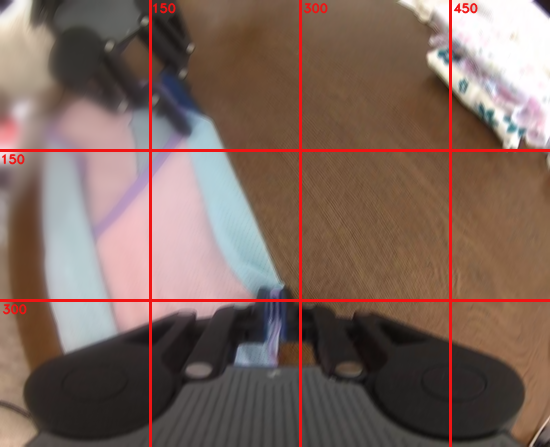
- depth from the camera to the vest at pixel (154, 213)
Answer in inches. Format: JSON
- {"result_in": 7.1}
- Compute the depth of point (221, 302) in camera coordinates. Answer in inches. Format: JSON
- {"result_in": 6.3}
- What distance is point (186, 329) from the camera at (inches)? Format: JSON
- {"result_in": 2.9}
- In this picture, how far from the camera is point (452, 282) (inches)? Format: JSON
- {"result_in": 6.2}
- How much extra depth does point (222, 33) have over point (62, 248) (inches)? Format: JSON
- {"result_in": 3.0}
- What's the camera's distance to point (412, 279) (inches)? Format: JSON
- {"result_in": 6.3}
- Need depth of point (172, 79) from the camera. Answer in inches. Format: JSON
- {"result_in": 6.8}
